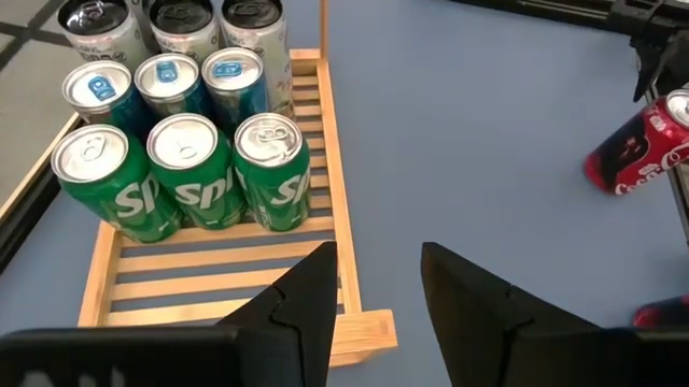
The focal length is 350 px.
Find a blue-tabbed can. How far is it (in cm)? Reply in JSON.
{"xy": [99, 90], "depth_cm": 28.2}
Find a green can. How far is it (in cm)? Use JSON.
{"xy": [99, 161], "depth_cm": 26.8}
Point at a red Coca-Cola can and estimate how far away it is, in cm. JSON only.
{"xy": [644, 148], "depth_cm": 36.5}
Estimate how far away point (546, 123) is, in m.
0.490
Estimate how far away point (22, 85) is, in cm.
153.6
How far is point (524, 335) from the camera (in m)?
0.055
